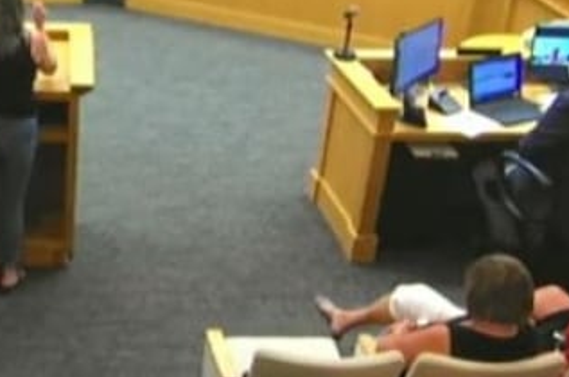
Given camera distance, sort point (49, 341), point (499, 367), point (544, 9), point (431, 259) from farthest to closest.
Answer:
point (544, 9) > point (431, 259) > point (49, 341) > point (499, 367)

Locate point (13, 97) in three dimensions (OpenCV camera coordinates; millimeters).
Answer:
(-1017, -335, 3758)

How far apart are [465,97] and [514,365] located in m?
2.18

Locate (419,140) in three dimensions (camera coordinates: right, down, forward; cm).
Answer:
(58, -21, 463)

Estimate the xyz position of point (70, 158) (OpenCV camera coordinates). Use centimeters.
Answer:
(-90, -12, 426)

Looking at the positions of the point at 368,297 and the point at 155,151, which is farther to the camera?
the point at 155,151

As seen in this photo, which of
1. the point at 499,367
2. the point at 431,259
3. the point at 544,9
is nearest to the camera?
the point at 499,367

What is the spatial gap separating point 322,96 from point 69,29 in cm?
228

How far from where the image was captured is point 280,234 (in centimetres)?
496

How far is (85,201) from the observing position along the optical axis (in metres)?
5.00

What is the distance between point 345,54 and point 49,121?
1.51 m

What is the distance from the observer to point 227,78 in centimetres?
655

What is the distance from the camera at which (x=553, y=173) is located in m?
4.37

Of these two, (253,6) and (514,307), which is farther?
(253,6)

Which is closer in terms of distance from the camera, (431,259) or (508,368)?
(508,368)

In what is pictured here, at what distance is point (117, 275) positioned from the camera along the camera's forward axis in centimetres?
448

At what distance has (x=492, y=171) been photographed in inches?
183

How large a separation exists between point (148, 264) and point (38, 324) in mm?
640

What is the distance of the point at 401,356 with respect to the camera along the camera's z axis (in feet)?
9.91

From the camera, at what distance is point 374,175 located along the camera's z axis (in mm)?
4639

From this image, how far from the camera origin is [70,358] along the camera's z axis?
3.94m

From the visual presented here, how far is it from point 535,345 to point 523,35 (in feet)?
10.5

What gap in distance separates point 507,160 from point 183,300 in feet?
4.89
